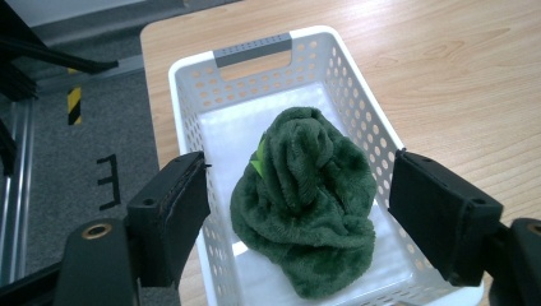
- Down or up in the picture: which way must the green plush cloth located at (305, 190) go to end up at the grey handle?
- Up
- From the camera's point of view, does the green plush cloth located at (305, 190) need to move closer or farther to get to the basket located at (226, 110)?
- Farther
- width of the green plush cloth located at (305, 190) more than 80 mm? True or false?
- True
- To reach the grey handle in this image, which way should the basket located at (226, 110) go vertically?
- Up
